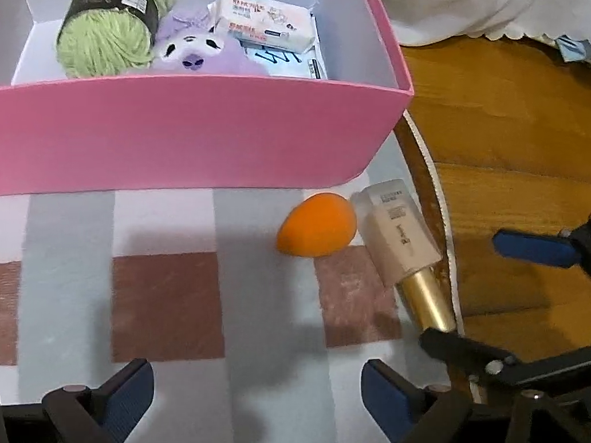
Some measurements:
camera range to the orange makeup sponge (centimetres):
25.9
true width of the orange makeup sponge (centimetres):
4.7
